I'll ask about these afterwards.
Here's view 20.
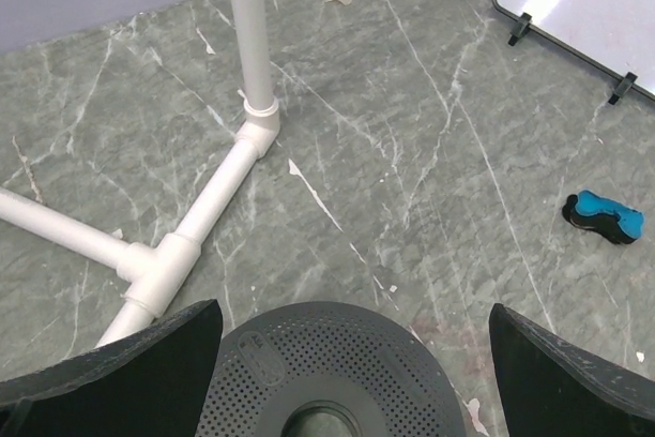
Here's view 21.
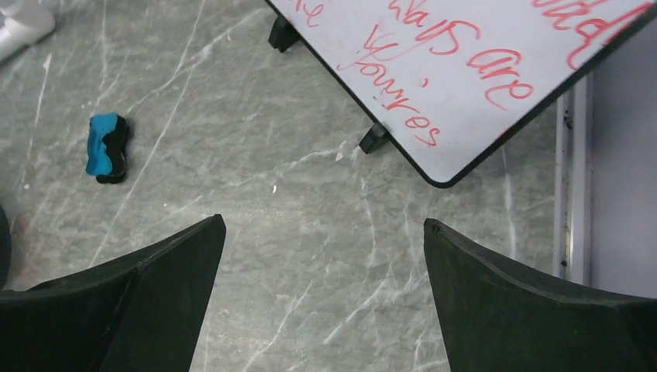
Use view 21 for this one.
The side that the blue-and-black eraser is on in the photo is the left.
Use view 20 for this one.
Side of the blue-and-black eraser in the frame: right.
